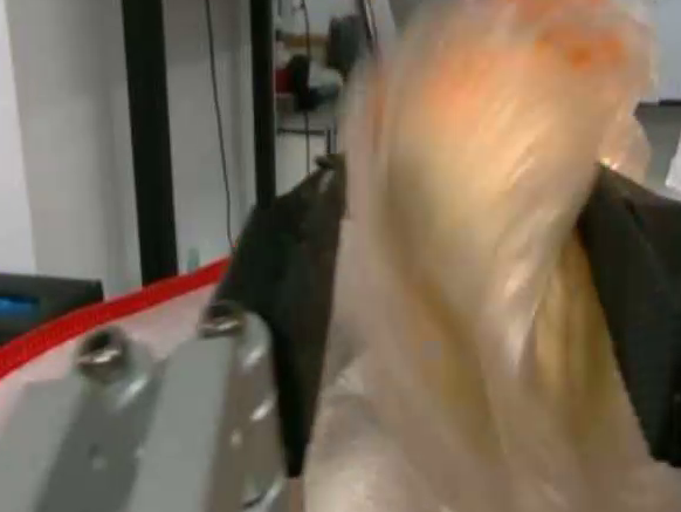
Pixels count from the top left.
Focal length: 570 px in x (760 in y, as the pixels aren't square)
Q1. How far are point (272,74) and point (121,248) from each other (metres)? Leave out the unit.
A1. 0.56

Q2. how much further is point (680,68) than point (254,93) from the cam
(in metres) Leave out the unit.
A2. 0.95

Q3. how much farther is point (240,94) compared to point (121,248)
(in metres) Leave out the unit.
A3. 0.37

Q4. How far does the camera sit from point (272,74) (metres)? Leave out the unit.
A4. 1.40

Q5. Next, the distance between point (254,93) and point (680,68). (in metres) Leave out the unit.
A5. 2.00

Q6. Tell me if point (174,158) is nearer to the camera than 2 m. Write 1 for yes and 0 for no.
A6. 1

